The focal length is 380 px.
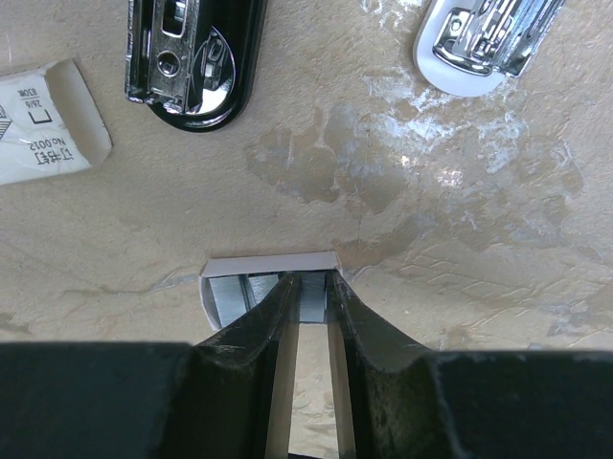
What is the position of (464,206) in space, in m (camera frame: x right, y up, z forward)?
(0.058, 0.011, 0.146)

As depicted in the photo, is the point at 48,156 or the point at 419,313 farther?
the point at 419,313

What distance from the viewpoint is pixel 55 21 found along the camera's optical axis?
0.379ft

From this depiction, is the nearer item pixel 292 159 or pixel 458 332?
pixel 292 159

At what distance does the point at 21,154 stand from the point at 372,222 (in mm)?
123

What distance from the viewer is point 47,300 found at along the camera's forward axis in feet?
0.566

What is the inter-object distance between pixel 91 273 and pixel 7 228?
3.6 cm

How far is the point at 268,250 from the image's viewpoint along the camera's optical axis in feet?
0.516

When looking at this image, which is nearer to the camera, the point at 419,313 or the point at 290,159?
the point at 290,159

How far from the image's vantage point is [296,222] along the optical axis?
0.151 metres

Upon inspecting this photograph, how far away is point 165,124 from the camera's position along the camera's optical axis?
13.1 cm

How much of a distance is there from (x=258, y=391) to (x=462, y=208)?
120 mm

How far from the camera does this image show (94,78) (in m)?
0.124

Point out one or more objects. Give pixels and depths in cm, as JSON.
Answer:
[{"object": "small open white tray", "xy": [270, 261], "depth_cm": 15.4}, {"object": "staples", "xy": [230, 295], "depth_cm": 15.6}]

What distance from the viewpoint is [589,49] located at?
0.118 m

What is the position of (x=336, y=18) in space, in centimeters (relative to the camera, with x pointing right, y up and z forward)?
(0.7, 6.6, 11.4)

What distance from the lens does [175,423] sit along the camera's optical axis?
0.030 metres

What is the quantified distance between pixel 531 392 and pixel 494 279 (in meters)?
0.146
